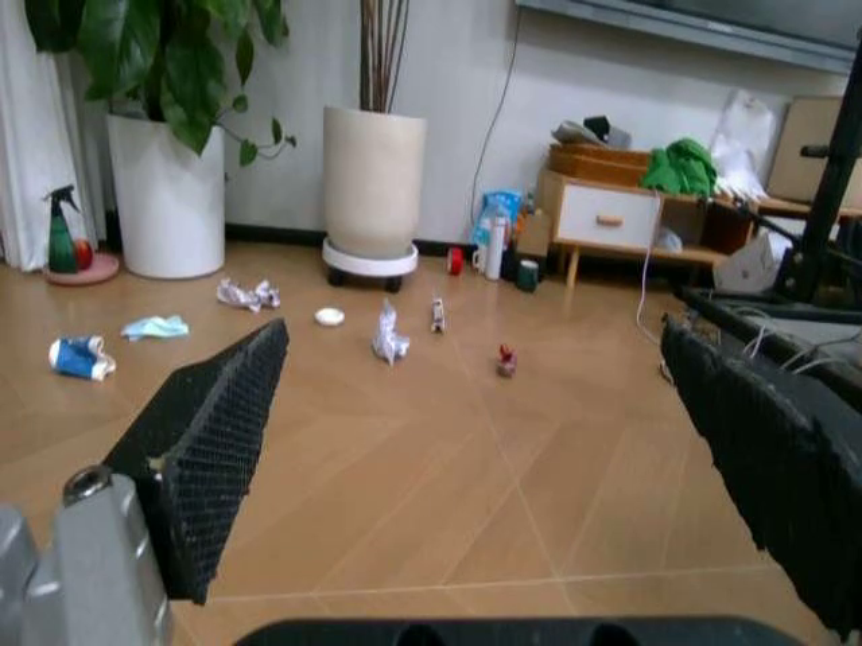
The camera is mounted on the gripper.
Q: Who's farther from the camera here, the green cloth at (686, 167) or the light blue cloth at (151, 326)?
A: the green cloth
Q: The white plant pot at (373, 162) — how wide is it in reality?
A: 35.0 cm
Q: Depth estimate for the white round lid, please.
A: 136.1 cm
